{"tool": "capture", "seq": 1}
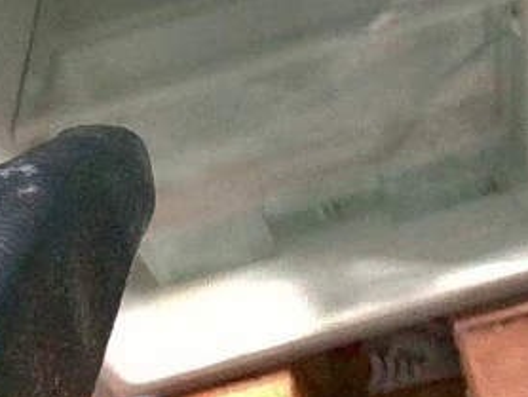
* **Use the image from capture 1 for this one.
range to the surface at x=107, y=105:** 53.7 centimetres
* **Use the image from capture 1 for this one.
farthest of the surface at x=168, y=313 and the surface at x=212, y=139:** The surface at x=168, y=313
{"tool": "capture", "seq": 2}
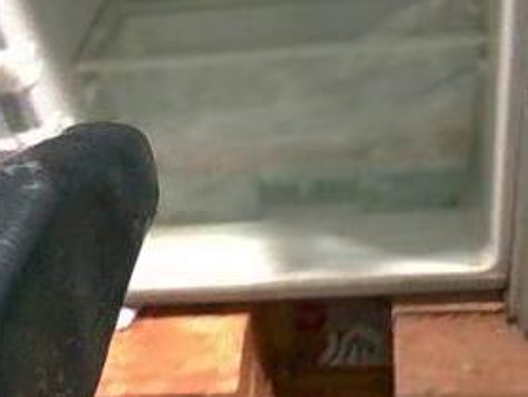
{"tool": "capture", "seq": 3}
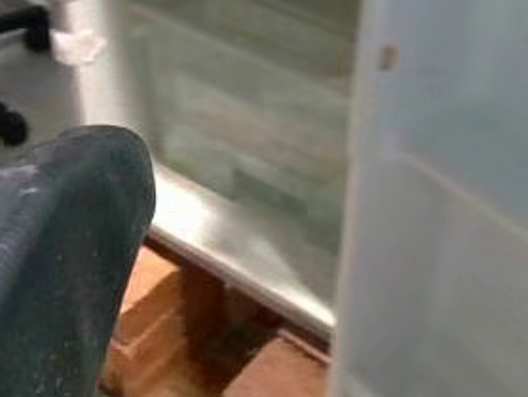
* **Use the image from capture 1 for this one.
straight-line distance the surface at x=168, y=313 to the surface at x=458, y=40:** 34.3 centimetres
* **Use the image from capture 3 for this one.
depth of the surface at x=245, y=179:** 92.2 centimetres
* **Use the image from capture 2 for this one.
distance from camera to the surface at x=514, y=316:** 75.4 centimetres
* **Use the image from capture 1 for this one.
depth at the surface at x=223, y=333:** 66.4 centimetres
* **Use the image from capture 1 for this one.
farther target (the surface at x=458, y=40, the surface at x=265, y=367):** The surface at x=265, y=367
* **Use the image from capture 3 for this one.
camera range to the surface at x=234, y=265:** 88.7 centimetres
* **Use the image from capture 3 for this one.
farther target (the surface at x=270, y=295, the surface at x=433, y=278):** The surface at x=270, y=295
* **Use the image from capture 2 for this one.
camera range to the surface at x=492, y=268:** 76.5 centimetres
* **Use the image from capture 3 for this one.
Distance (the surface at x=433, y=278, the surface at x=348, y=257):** 7.2 centimetres
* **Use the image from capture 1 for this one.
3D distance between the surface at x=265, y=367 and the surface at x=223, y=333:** 5.0 centimetres
